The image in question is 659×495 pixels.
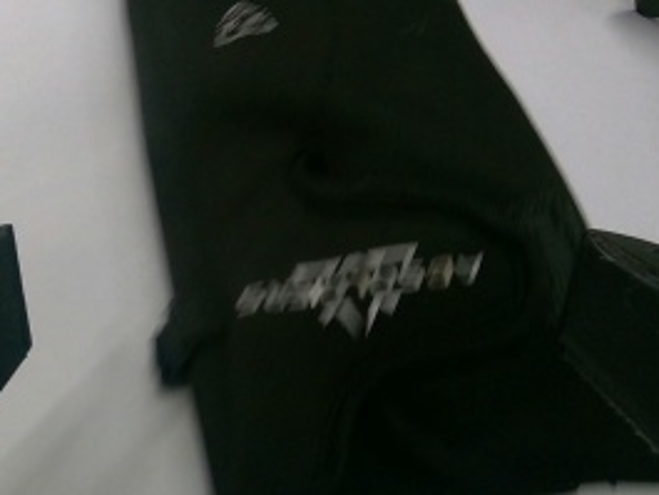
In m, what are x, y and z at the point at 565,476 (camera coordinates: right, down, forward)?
(0.044, 0.043, 0.107)

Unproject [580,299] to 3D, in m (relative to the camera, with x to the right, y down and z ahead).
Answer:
(0.036, 0.008, 0.083)

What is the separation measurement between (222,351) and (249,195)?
38 mm

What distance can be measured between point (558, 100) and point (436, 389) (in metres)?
0.141

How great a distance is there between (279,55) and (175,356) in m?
0.081

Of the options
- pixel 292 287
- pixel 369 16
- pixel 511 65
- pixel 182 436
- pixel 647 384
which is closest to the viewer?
pixel 647 384

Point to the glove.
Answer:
(354, 185)

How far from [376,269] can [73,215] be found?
3.39 inches

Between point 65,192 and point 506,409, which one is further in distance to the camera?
point 65,192

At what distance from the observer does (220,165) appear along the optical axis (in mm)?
130

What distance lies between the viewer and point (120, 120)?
6.21 inches

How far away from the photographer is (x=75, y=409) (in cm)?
12.1

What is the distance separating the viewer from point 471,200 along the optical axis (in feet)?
0.401

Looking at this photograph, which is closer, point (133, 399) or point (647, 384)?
point (647, 384)

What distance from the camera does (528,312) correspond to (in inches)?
4.00

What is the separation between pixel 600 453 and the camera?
106 millimetres

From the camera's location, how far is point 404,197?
11.7cm

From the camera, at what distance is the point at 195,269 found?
0.372ft
